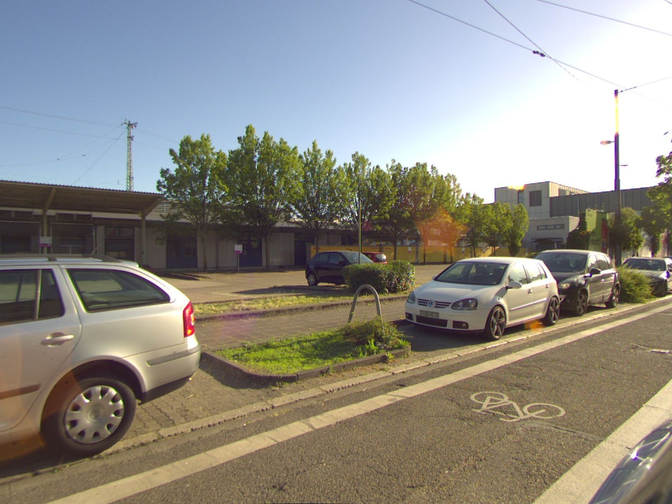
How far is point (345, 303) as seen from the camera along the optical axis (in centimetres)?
1052

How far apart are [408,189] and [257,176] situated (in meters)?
14.0

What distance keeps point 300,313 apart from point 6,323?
19.9ft

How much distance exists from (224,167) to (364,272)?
17466 millimetres

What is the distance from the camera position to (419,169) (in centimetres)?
3988

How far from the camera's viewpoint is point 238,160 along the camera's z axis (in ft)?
95.0

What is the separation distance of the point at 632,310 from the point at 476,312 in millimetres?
7087

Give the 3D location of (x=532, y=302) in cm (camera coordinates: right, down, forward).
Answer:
(395, 98, 874)

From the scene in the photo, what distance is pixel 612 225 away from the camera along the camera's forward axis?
80.8 ft

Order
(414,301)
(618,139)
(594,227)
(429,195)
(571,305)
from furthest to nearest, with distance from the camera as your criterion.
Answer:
(429,195)
(618,139)
(594,227)
(571,305)
(414,301)

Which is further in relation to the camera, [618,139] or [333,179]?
[333,179]

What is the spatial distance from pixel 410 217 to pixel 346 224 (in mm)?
6074

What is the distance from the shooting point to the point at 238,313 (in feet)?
27.7

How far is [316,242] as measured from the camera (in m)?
34.5

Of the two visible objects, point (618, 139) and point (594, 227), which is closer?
point (594, 227)

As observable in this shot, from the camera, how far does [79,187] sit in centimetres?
2262

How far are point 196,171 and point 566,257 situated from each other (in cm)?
2224

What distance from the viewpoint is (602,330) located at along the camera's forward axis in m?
8.63

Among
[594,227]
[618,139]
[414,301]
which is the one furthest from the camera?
[618,139]

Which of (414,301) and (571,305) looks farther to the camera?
(571,305)

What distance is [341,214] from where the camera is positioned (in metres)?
39.5

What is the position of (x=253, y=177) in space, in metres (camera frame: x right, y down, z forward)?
(-5.71, -4.95, 28.55)

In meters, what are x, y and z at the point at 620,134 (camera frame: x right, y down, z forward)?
(15.97, -6.38, 24.64)
